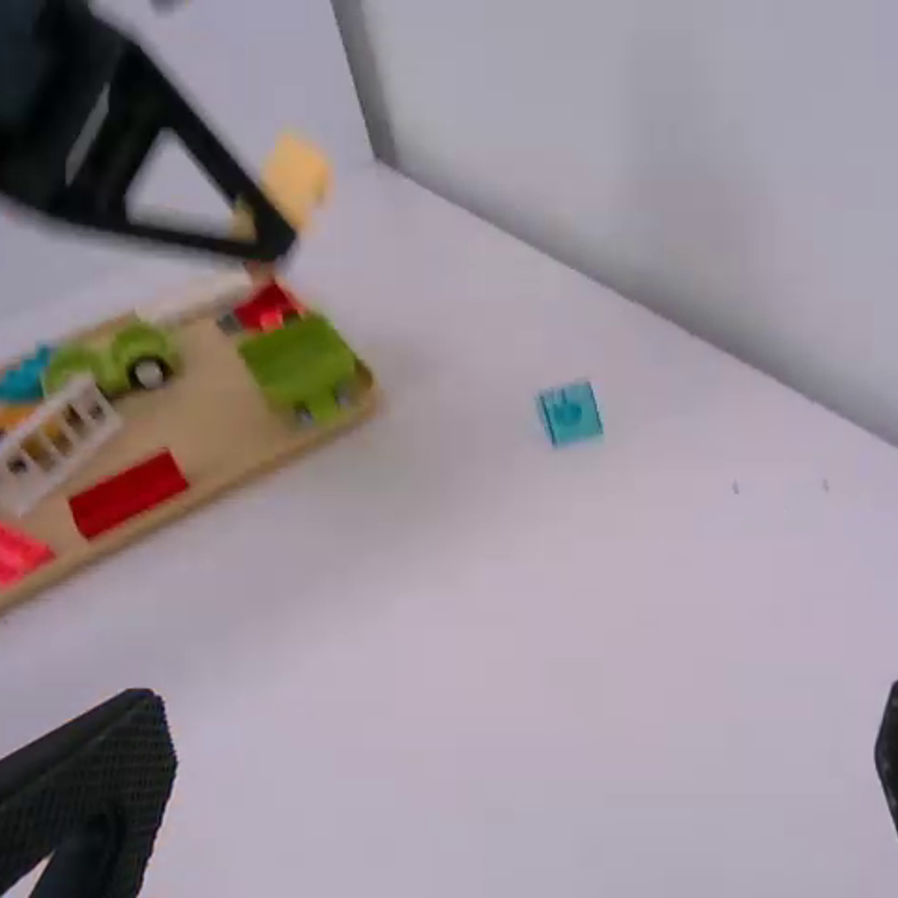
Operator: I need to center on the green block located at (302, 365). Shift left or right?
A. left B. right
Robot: A
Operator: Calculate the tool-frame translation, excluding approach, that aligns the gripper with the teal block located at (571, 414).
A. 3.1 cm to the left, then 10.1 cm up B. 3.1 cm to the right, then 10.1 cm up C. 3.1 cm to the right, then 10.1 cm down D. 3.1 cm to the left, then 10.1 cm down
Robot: C
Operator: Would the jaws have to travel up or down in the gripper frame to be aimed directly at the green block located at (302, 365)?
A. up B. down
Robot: B
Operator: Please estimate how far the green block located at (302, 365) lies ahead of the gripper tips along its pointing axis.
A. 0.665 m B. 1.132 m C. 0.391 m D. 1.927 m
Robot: C
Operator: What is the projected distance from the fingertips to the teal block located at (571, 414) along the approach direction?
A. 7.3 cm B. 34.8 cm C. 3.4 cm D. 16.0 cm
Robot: B
